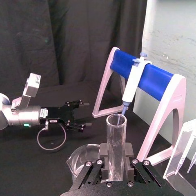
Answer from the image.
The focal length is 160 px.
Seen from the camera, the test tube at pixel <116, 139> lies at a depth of 5.3 inches.
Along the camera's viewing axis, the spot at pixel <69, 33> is 31.4 inches out.
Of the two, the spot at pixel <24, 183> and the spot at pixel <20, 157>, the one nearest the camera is the spot at pixel <24, 183>.
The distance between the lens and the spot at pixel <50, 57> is 31.8 inches.
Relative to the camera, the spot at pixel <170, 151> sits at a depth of 19.4 inches.
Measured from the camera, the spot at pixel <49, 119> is 18.2 inches away.
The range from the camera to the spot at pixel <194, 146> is 28.5 inches.
